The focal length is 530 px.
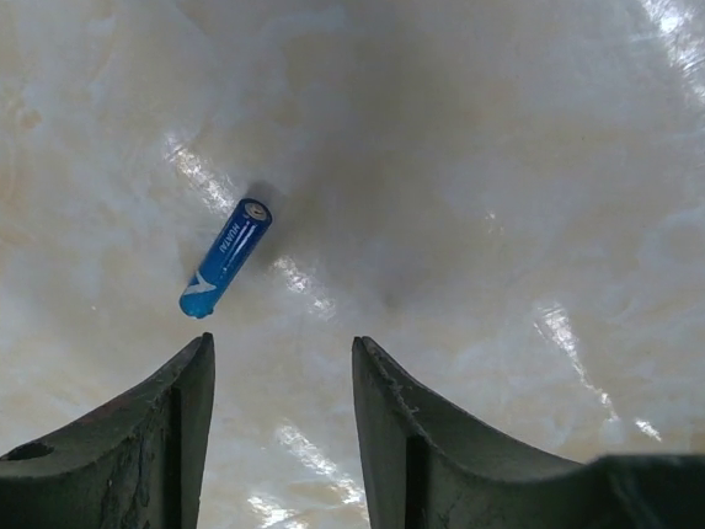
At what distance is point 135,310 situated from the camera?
0.17 metres

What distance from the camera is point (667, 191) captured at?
131mm

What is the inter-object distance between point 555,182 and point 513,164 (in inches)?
0.44

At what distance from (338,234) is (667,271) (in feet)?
0.28

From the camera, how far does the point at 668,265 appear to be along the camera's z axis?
141 mm

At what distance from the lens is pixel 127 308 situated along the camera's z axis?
17.3 cm

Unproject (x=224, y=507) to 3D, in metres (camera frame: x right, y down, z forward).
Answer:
(-0.058, 0.110, 0.234)

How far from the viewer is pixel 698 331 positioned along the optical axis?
0.496ft

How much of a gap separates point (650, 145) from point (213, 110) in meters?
0.10

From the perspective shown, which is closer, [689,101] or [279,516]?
[689,101]

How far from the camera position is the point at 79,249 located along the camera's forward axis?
16.2 centimetres

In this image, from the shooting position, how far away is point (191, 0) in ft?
0.39

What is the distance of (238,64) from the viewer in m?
0.12

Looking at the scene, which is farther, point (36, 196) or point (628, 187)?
point (36, 196)

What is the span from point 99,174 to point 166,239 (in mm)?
27

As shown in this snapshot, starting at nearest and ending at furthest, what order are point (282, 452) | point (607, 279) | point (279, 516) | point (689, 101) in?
point (689, 101), point (607, 279), point (282, 452), point (279, 516)

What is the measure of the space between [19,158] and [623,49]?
156mm

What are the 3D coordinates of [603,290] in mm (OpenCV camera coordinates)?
(66, 7, 148)

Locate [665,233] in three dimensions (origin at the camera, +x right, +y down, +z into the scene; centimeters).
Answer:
(7.5, -0.8, 13.7)

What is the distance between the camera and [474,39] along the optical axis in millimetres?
117

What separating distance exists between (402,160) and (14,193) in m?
0.12

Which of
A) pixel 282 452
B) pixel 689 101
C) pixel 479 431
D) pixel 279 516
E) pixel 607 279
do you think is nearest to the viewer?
pixel 479 431

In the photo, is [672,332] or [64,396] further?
[64,396]
